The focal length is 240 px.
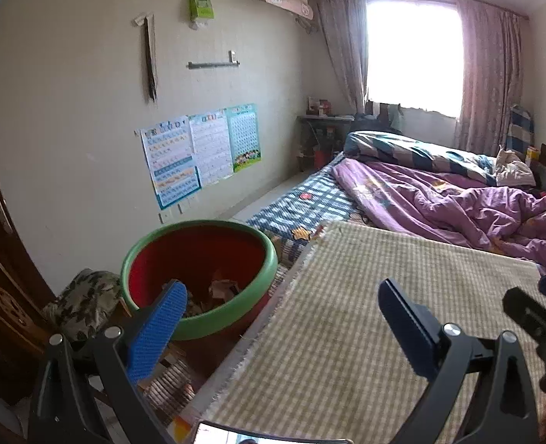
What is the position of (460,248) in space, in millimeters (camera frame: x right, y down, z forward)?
(370, 56, 362)

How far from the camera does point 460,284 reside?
0.951 feet

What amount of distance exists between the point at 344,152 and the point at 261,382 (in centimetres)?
177.4

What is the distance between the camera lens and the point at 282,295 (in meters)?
0.329

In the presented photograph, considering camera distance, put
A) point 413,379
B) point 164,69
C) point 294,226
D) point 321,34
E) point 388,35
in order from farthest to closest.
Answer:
point 321,34, point 388,35, point 164,69, point 294,226, point 413,379

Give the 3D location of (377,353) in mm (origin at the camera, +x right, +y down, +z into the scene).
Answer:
(123, 159, 233)

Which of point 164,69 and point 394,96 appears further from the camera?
point 394,96

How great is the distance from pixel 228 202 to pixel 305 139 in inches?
56.44

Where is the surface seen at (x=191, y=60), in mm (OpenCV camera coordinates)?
(-599, -1145, 1340)

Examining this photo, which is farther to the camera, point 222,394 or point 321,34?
point 321,34

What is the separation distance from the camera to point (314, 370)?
0.228 metres

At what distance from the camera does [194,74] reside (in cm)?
140.9

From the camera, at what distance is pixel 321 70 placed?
2530mm

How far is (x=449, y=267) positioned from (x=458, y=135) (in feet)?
8.452

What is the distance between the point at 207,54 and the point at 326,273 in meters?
1.809

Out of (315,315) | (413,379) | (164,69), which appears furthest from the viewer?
(164,69)

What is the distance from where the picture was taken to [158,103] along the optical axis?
1275mm

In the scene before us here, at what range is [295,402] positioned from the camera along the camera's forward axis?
7.71 inches

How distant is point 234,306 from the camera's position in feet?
0.823

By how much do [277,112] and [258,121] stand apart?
13.17 inches

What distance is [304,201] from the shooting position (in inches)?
49.78

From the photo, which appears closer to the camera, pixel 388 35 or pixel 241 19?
pixel 241 19

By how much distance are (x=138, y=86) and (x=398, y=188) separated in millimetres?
1679
